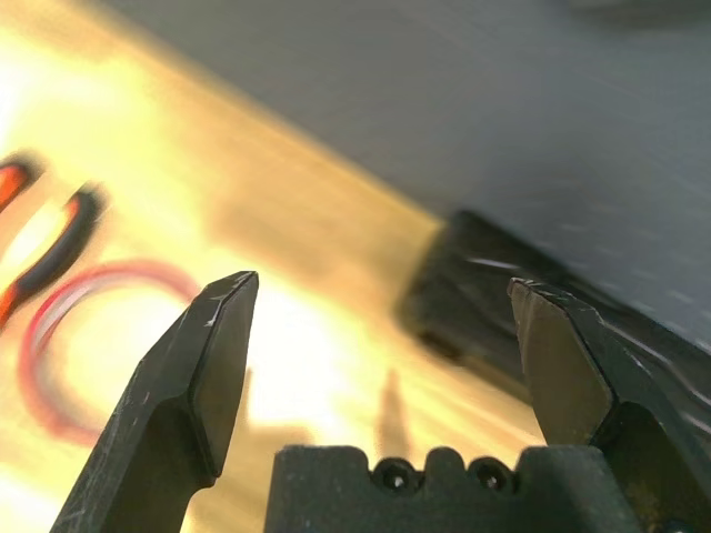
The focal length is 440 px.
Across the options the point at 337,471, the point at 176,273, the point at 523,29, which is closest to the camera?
the point at 337,471

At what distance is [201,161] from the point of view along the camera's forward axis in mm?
269

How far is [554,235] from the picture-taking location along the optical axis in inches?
9.78

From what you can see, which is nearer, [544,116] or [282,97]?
[544,116]

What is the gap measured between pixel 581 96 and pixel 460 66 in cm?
5.1

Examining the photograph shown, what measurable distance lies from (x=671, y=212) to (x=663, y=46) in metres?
0.08

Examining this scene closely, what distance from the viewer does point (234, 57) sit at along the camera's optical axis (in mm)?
257

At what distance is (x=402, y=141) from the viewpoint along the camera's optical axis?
24.7 centimetres

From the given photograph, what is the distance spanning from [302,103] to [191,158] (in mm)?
75

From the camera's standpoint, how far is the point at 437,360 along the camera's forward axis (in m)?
0.26

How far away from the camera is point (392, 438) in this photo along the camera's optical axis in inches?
9.45

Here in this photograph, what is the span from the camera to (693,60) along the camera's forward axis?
0.489ft

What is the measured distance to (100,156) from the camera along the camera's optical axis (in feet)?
0.85

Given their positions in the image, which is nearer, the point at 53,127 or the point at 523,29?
the point at 523,29

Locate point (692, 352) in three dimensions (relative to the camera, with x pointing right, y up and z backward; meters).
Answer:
(0.204, -0.053, -0.260)

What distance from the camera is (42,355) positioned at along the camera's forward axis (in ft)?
0.72

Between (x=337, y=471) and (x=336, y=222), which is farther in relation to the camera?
(x=336, y=222)

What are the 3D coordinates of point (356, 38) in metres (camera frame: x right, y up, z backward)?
(0.004, 0.106, -0.207)

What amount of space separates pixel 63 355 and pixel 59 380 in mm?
12

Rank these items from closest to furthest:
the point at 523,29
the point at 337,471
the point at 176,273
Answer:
the point at 337,471, the point at 523,29, the point at 176,273

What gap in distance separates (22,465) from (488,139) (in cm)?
26.8

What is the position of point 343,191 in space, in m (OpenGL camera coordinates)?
(-0.003, 0.046, -0.281)

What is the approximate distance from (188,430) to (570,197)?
210 mm
